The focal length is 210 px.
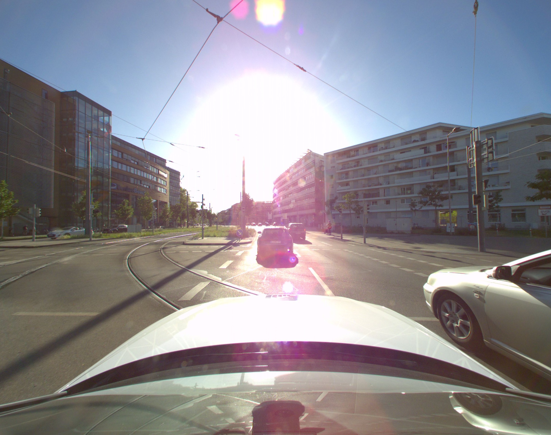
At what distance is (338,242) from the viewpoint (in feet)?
63.5

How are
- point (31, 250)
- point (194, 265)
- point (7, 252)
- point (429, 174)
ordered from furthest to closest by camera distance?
point (429, 174) > point (31, 250) > point (7, 252) > point (194, 265)

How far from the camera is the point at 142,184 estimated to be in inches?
2613

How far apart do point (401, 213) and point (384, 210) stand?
3506mm

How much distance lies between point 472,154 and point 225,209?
162 feet

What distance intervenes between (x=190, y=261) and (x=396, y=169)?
166ft

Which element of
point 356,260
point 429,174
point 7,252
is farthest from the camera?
point 429,174

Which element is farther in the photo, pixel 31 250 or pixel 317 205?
pixel 317 205

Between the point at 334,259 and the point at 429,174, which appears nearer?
the point at 334,259

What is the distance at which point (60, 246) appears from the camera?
627 inches

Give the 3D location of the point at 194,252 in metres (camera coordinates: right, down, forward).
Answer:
(-4.73, 1.97, 11.48)

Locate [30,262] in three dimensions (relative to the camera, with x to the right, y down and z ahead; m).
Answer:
(-10.81, 1.97, 8.95)

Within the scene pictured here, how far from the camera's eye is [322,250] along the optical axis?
12.4 m

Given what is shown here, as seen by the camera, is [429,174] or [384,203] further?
[384,203]

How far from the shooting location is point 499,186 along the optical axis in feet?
120

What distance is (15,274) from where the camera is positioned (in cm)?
640

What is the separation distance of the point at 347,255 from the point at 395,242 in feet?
30.5

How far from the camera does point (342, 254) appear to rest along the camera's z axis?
10.6 meters

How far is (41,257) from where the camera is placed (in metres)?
10.4

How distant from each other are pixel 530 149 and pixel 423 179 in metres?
14.9

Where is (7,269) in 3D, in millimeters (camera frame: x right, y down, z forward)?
(-9609, 1867, 7282)

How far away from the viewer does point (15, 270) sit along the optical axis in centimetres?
710

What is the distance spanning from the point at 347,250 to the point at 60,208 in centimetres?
5846
